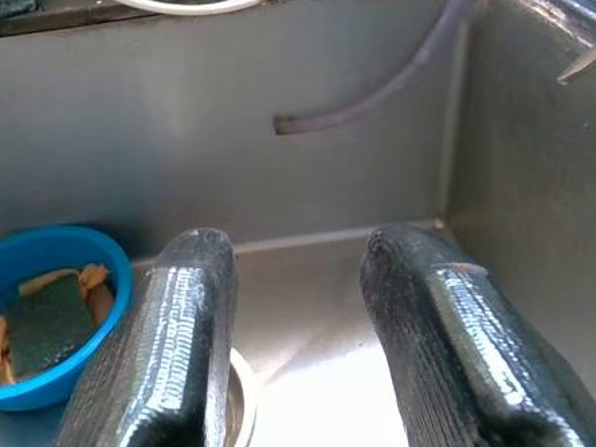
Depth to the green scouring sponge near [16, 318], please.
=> 15.7 in
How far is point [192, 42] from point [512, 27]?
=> 7.9 in
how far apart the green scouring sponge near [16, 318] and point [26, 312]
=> 0.3 in
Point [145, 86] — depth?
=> 14.6 in
